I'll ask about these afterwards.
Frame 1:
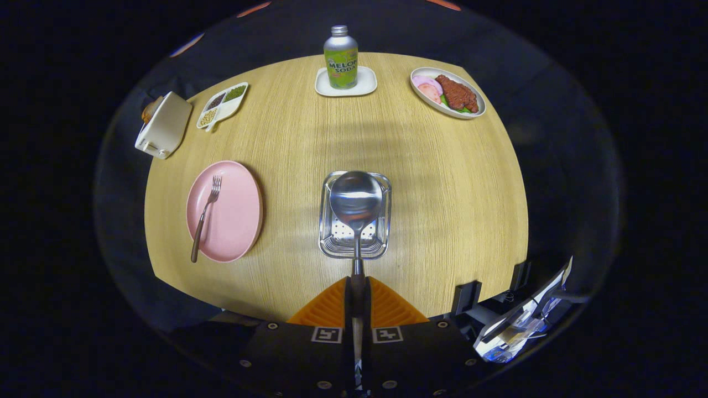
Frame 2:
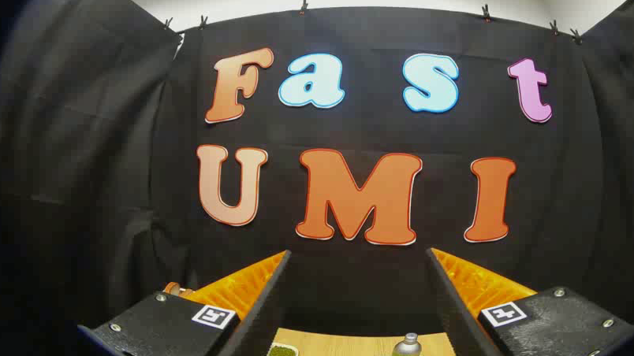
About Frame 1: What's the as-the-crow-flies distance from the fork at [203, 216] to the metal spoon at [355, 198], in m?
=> Roughly 0.339 meters.
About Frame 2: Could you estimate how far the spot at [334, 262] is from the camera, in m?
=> Roughly 0.748 meters.
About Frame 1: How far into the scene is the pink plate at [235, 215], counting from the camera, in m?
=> Roughly 0.278 meters.
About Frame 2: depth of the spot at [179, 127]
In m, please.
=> Roughly 0.932 meters.
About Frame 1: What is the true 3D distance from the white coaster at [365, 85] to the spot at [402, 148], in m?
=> Roughly 0.197 meters.
